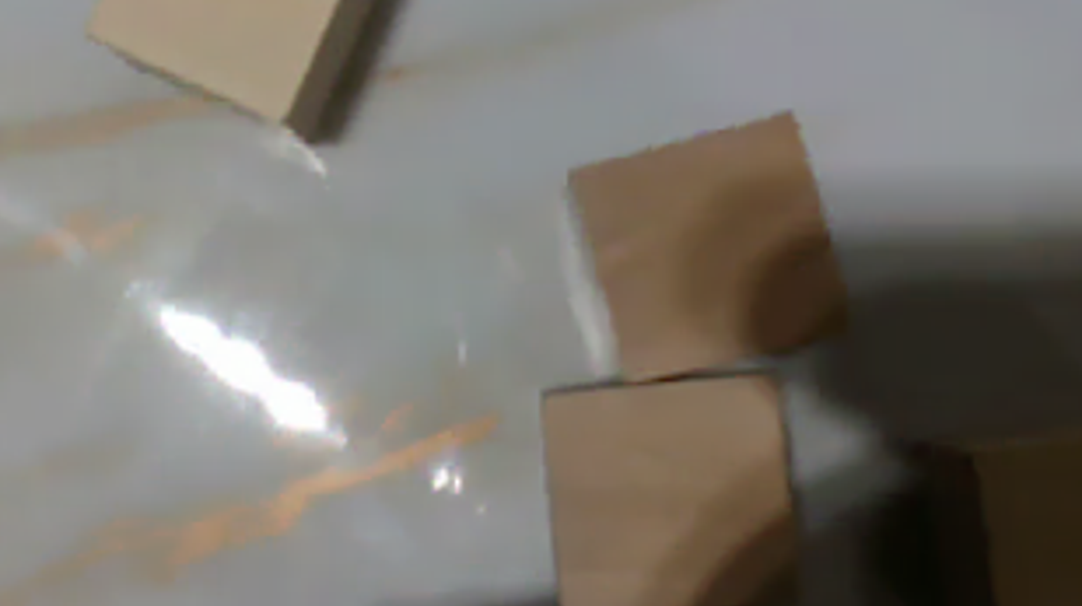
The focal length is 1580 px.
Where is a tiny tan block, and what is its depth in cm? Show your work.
Position in the image: (667, 453)
Edge pixels: (551, 512), (788, 489)
Apparent size = sqrt((788 - 551)^2 + (512 - 489)^2) = 238 px
Real size ≈ 2.8 cm
Distance = focal length * real size / apparent size = 1580 * 2.8 / 238 = 18.6 cm
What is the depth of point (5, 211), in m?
0.238
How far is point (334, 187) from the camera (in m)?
0.236
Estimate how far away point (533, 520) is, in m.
0.233
